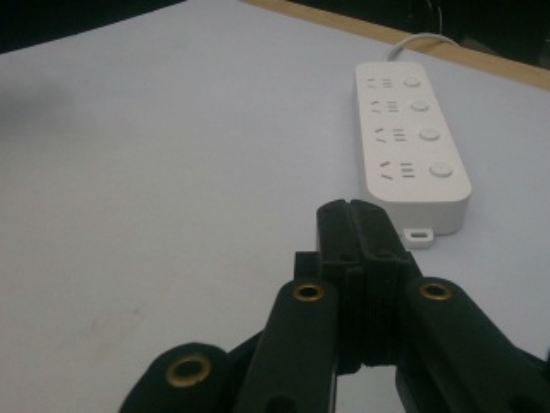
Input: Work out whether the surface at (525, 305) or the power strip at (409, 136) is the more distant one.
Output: the power strip at (409, 136)
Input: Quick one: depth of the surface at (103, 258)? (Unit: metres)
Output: 0.253 metres
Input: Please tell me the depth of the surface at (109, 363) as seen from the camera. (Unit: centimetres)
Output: 20.0 centimetres
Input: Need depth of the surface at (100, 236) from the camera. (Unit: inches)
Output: 10.6 inches
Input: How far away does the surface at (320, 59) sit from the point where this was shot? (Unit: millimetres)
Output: 455 millimetres
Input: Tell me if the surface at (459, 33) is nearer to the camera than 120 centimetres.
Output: no
